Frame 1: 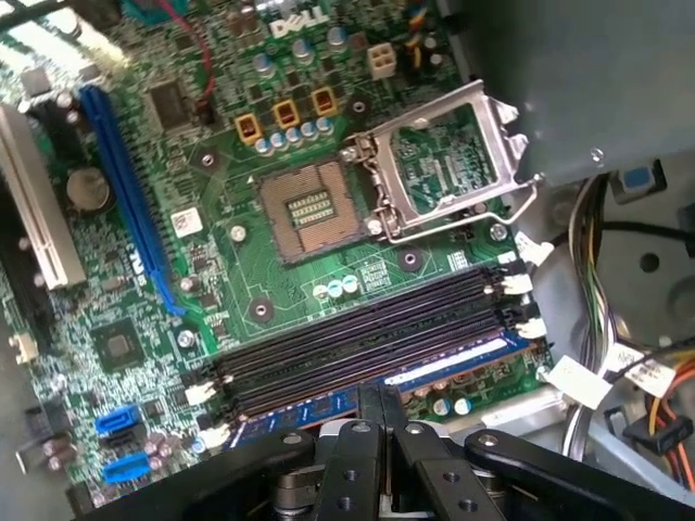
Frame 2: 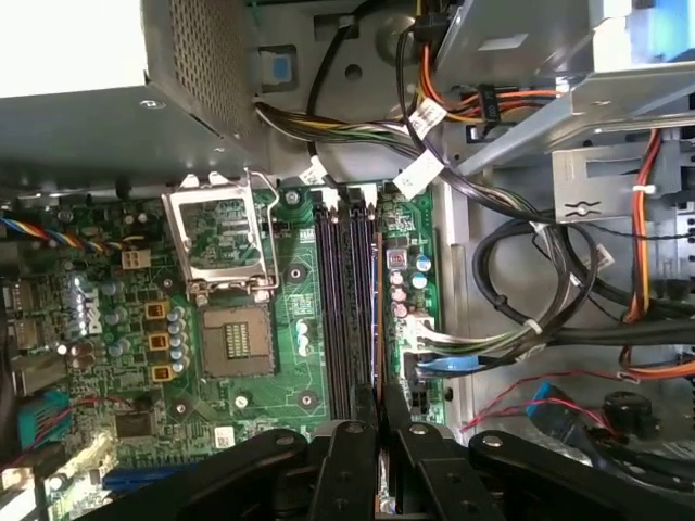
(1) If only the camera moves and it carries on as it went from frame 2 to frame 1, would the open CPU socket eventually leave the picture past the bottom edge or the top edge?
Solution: the top edge
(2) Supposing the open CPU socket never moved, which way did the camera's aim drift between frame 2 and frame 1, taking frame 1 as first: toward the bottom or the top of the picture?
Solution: the top
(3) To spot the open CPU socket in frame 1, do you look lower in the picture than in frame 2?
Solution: no
